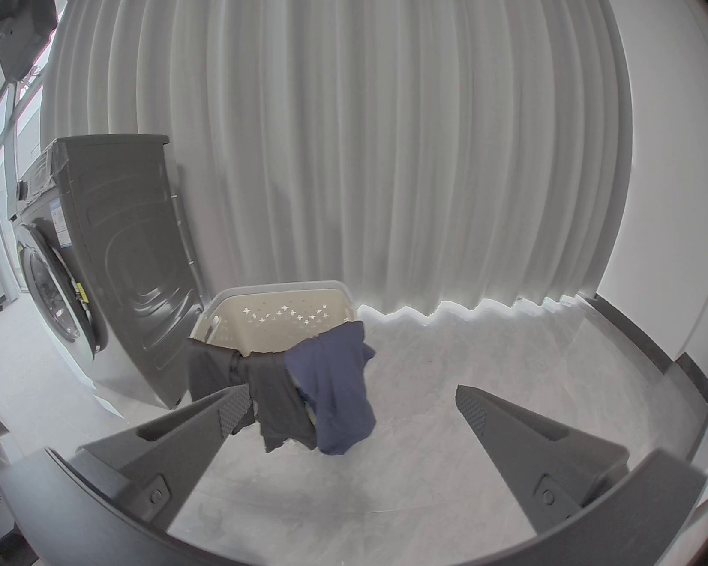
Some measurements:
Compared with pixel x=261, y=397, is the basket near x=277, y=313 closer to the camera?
Nope
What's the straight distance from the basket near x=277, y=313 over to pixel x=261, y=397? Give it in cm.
Approximately 28.5 cm
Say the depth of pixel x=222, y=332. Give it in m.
Approximately 0.558 m
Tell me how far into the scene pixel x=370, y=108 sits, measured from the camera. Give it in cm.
Approximately 65.5 cm
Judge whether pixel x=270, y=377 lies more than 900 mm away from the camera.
Nope
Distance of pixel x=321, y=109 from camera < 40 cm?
Nope
